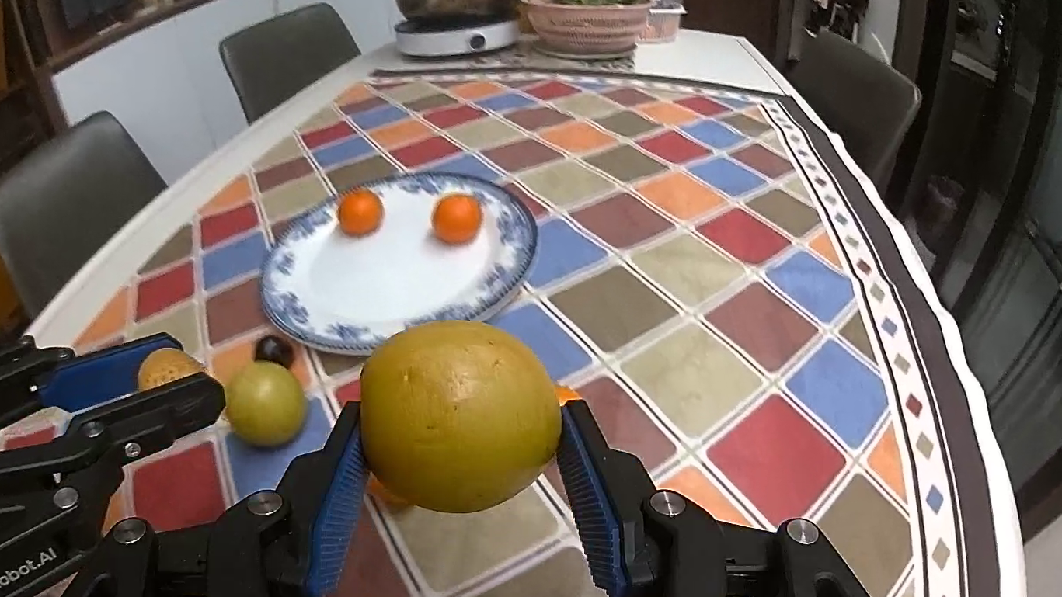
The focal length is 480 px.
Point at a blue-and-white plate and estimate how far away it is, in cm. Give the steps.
Location: (339, 293)
Endpoints: (262, 301), (532, 217)
Size in the image = √((532 − 262)² + (301 − 217)²) = 283 px
True size ≈ 21.5 cm
Distance = focal length × true size / size in the image = 480 × 21.5 / 283 = 36.5 cm
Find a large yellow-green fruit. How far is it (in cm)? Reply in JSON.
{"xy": [459, 405], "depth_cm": 9.5}
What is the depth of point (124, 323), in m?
0.352
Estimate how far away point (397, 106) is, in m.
0.647
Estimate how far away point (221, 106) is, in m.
1.154
